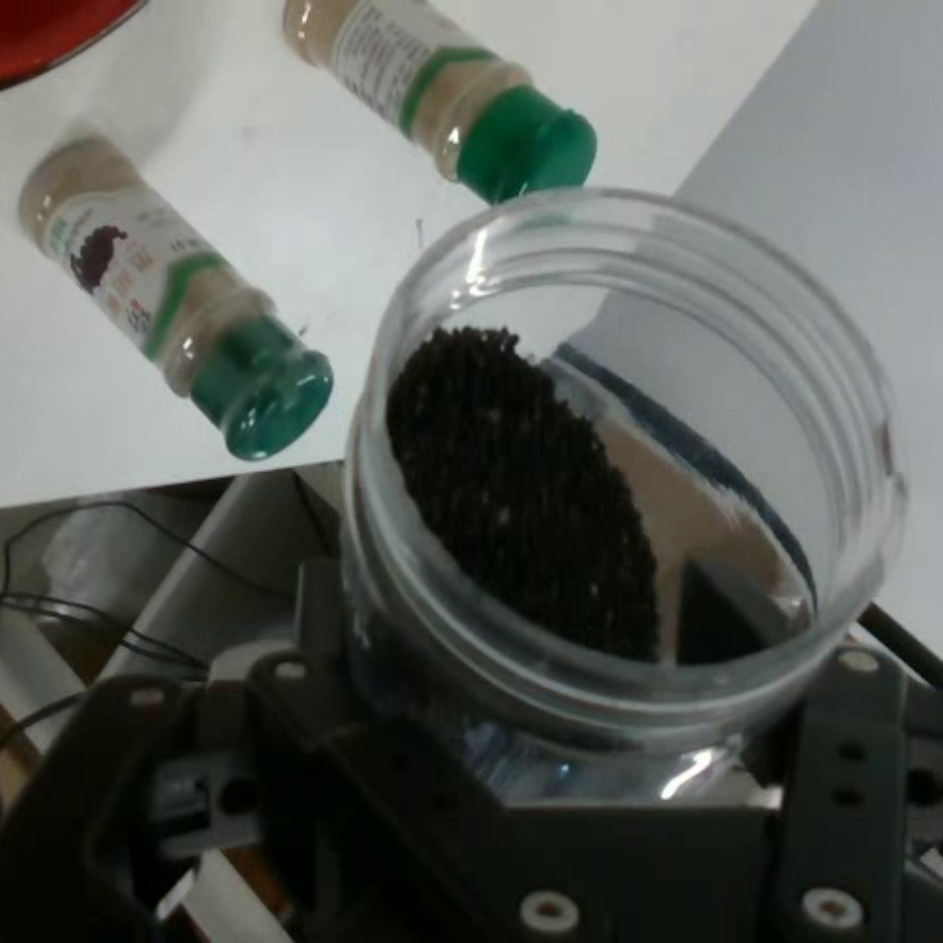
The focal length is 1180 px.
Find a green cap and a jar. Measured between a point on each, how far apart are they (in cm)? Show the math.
Green cap: pixel (264, 388), depth ≈ 31.3 cm
Jar: pixel (468, 107), depth ≈ 34.0 cm
Offset in the image plane ≈ 10.0 cm
Depth offset = 34.0 - 31.3 = 2.7 cm
Distance = √(offset in the image plane² + depth offset²) = √(10.0² + 2.7²) = 10.4 cm
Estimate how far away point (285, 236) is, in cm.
45.9
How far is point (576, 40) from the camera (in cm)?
51.3
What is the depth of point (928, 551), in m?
0.98
